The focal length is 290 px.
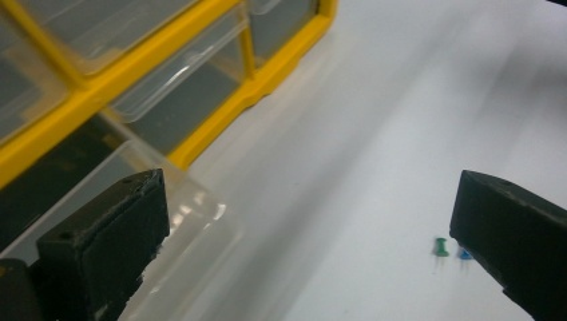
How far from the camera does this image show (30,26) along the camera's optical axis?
11.8cm

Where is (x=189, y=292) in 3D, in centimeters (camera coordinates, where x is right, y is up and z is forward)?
(-7.0, -9.8, 21.5)

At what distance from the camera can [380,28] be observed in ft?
1.140

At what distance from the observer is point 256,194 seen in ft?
0.820

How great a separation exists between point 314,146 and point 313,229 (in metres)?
0.078

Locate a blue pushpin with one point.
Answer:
(464, 254)

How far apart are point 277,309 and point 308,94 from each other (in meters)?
0.202

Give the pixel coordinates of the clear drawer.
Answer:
(193, 214)

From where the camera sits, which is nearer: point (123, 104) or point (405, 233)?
point (123, 104)

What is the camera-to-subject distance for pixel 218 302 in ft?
0.692

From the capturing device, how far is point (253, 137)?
0.278 m

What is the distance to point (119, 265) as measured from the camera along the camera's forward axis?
0.213 ft

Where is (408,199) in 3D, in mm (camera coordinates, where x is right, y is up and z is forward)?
(106, -33, 246)

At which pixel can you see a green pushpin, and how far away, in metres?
(440, 248), 0.225 metres

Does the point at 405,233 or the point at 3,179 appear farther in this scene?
the point at 405,233

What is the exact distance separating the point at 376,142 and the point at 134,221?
0.240 m

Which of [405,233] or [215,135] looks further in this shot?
[215,135]

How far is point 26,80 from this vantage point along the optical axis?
0.128 m

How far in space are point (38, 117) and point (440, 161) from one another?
290 millimetres

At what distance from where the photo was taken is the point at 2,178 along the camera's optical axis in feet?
0.443
